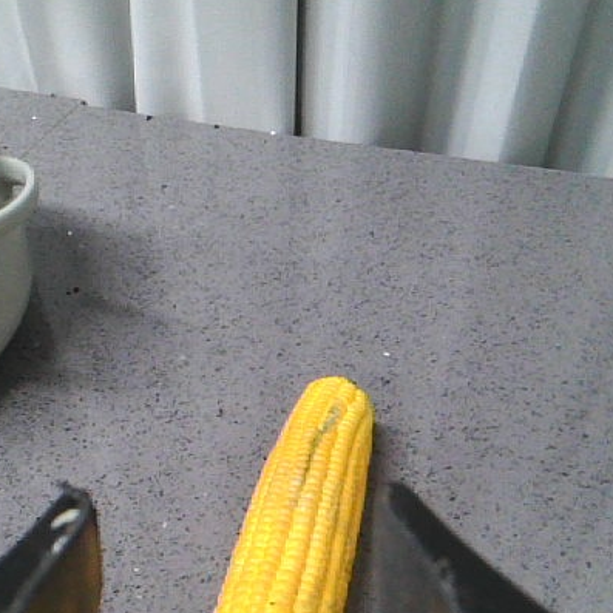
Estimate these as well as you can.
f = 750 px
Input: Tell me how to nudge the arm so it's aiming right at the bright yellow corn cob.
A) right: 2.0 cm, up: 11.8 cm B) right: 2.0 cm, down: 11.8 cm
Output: B) right: 2.0 cm, down: 11.8 cm
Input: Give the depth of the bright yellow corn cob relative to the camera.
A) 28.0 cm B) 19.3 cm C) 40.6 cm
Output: A) 28.0 cm
